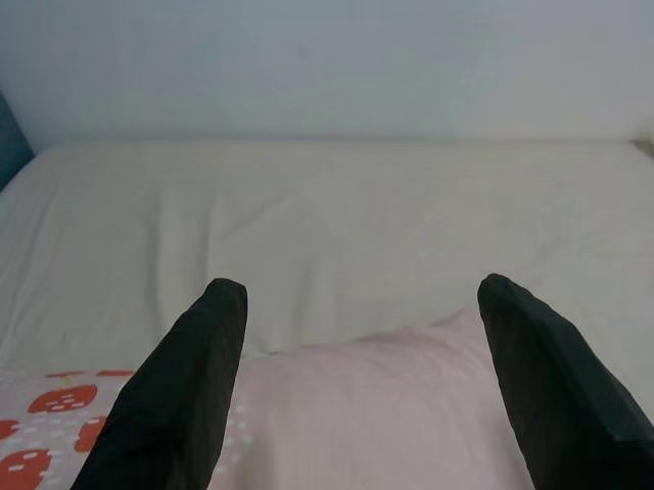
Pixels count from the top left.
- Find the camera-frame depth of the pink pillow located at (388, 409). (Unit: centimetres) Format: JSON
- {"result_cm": 33.9}
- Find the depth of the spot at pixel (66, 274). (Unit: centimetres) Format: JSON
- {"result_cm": 59.9}
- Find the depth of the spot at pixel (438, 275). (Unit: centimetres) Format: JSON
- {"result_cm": 60.6}
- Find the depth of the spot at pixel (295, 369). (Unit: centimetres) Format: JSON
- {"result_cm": 36.6}
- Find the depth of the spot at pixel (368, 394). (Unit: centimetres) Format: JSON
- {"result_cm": 34.7}
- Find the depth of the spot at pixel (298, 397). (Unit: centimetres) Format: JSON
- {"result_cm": 35.0}
